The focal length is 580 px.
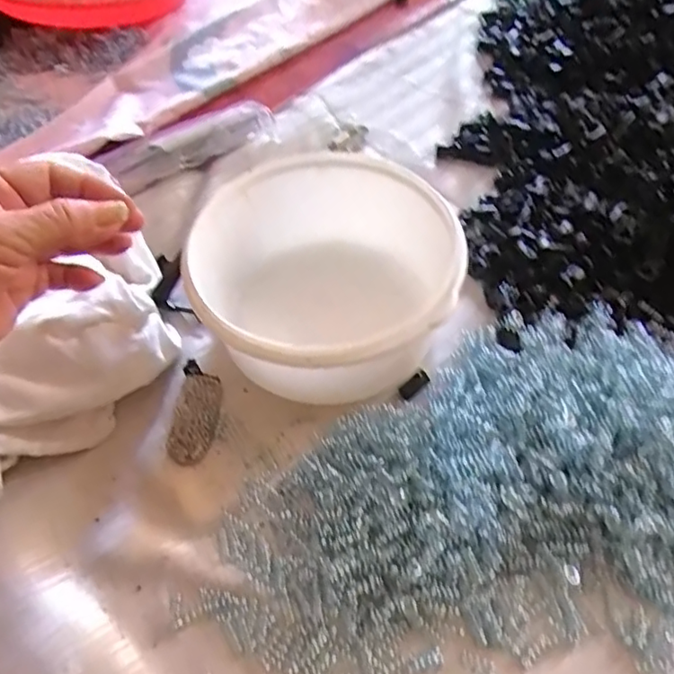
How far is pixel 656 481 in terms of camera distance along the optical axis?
297 millimetres

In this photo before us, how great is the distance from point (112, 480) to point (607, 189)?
14.65 inches

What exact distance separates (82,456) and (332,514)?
0.506 feet

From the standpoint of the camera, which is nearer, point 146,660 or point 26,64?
point 146,660

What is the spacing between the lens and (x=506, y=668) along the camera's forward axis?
0.275 m

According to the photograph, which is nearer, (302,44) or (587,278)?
(587,278)

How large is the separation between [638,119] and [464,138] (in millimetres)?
128

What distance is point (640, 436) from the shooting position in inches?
11.84

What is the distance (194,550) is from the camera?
31.0cm

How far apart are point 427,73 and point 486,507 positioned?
42.8 cm

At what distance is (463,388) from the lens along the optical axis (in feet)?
1.130

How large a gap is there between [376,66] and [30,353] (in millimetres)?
407

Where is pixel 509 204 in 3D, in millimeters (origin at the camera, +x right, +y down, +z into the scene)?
(127, -97, 426)

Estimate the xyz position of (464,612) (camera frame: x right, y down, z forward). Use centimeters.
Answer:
(6.2, 13.3, 28.2)

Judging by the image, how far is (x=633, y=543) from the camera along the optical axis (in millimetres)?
288

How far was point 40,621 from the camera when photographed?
0.286 m

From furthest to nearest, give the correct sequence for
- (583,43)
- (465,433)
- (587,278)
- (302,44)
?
(302,44)
(583,43)
(587,278)
(465,433)

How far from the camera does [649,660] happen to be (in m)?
0.269

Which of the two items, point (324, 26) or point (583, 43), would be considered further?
point (324, 26)

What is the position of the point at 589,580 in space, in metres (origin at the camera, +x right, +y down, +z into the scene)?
(0.126, 0.122, 0.290)

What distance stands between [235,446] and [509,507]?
15.9 centimetres

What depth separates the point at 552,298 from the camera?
1.194 feet

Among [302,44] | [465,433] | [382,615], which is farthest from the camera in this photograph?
[302,44]
